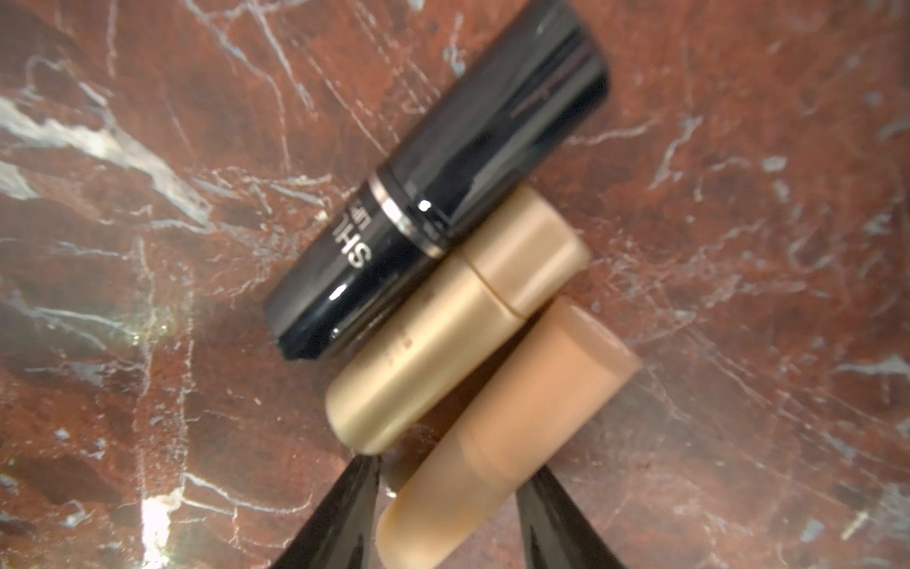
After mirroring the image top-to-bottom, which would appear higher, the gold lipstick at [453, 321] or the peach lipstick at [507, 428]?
the peach lipstick

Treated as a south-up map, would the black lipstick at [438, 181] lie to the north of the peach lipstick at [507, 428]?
no

